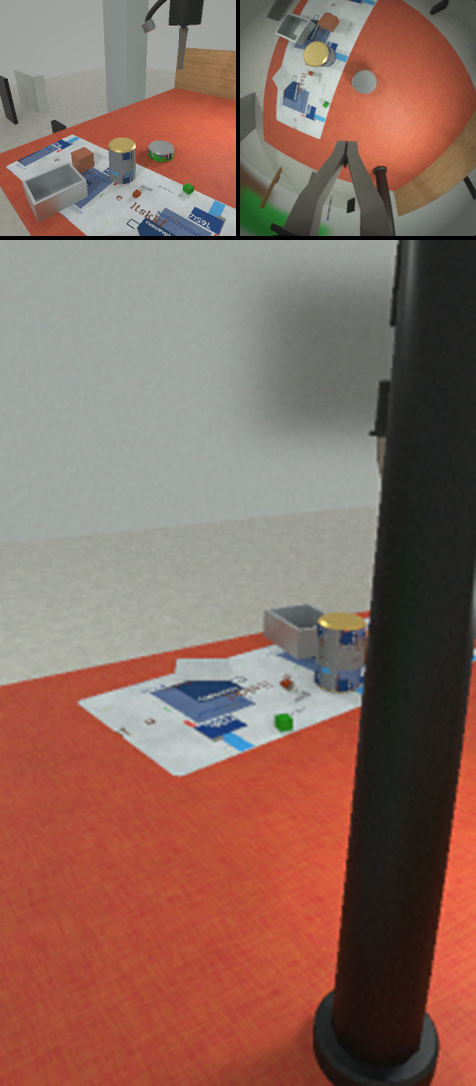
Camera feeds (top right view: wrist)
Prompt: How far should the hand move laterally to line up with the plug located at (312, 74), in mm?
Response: 154 mm left

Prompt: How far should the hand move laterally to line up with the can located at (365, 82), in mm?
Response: 36 mm right

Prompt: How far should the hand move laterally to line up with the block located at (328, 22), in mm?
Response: 79 mm left

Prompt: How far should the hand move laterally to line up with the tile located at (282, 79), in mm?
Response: 311 mm left

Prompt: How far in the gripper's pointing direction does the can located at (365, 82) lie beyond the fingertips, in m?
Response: 0.258 m

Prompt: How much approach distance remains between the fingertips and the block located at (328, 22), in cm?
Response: 24.3 cm

